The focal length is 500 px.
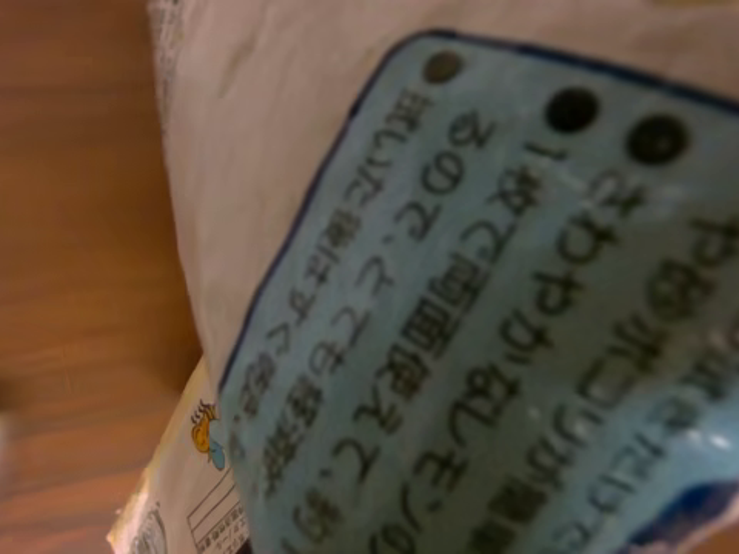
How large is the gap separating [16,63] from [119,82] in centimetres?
5.4

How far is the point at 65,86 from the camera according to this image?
272mm

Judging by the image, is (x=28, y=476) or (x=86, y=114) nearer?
(x=28, y=476)

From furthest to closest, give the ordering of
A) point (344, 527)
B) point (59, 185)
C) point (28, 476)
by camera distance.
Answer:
1. point (59, 185)
2. point (28, 476)
3. point (344, 527)

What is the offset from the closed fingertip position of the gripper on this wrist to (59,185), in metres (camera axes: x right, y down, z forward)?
(-0.162, -0.083, 0.163)

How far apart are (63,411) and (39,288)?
0.206 ft

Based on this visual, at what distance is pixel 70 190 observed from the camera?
259 mm

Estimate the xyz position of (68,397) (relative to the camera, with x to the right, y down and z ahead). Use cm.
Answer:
(-14.5, 5.8, 23.5)

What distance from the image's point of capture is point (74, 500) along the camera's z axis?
0.741ft

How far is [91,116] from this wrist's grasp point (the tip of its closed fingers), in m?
0.264

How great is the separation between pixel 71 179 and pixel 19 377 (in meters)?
0.105

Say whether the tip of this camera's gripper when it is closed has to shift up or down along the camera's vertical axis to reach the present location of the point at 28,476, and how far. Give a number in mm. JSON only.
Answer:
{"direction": "down", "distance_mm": 57}

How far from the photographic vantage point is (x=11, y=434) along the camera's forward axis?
225mm

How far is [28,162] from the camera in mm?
257

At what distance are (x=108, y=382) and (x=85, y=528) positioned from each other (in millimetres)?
66

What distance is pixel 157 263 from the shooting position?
0.262m

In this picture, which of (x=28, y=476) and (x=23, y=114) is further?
(x=23, y=114)

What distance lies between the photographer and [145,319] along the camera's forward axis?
253mm

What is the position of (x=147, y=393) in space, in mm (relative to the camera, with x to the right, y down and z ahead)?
(-111, 58, 245)

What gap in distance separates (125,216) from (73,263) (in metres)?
0.036

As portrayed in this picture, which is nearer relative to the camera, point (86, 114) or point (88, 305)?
point (88, 305)

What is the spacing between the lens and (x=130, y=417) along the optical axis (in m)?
0.240

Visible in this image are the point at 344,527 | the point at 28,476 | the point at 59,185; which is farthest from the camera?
the point at 59,185

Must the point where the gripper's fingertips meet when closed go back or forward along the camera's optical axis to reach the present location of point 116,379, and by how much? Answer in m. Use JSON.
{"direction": "forward", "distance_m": 0.148}

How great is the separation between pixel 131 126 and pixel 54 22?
7.8 centimetres

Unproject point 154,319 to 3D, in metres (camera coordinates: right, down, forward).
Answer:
(-0.111, 0.022, 0.255)

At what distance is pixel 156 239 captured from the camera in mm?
264
